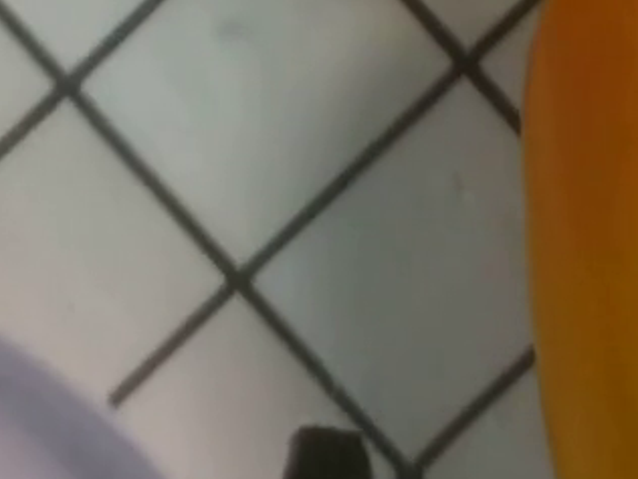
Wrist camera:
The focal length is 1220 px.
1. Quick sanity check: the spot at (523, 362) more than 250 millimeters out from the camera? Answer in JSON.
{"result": false}
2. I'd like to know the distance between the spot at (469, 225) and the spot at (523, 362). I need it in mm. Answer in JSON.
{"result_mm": 24}
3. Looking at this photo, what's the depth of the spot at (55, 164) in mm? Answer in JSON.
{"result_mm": 196}
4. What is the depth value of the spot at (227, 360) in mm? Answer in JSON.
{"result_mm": 195}
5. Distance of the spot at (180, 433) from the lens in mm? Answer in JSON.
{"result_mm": 194}
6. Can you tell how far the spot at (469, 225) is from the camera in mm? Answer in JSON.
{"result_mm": 195}
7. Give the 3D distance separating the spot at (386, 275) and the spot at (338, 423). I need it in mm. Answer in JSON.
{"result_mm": 25}
